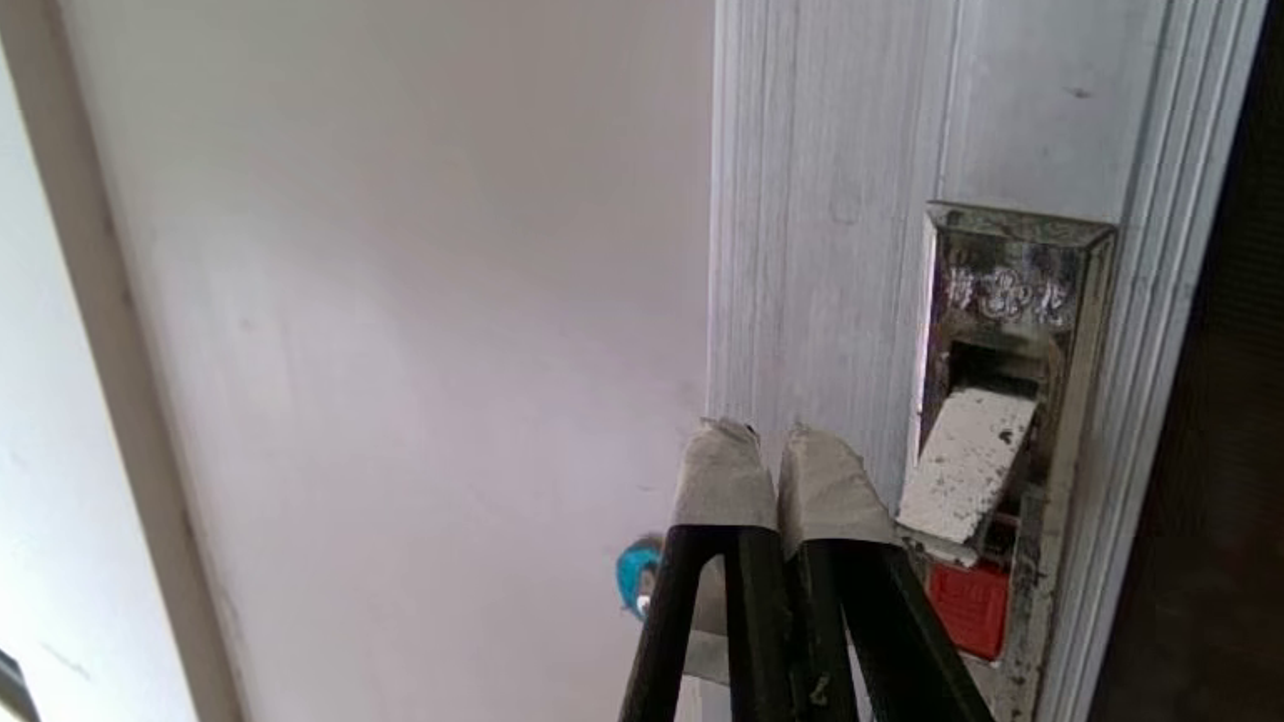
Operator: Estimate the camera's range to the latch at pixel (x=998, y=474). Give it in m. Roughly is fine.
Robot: Approximately 0.17 m.
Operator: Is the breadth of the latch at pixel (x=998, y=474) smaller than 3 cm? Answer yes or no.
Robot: Yes.
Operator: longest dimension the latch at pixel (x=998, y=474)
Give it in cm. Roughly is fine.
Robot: Approximately 3 cm.
